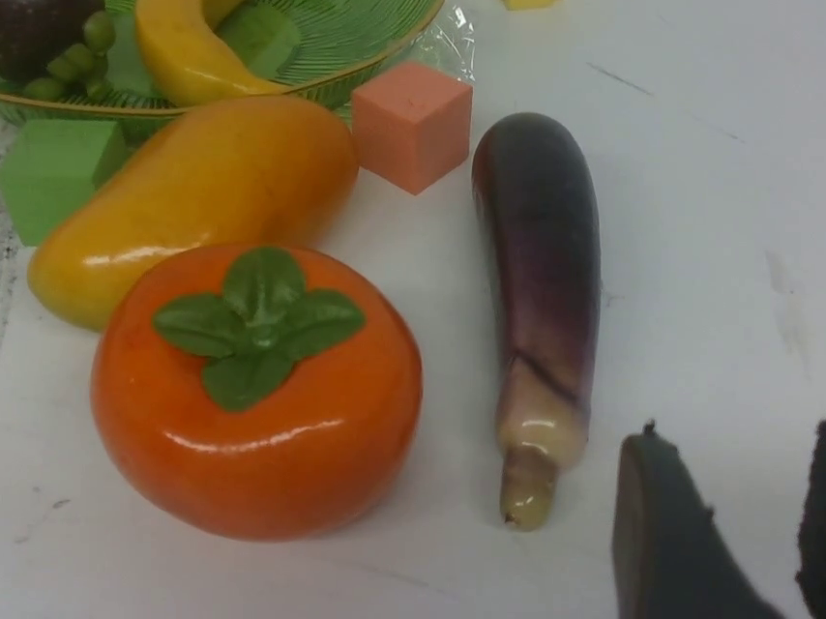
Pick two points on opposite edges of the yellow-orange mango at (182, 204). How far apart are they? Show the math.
True span ≈ 12.0 cm
Edge pixels: (29, 268), (350, 136)
Apparent span = sqrt((350 - 29)^2 + (268 - 136)^2) = 347 px
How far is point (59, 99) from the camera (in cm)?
39.7
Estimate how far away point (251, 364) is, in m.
0.215
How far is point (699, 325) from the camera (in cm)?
30.8
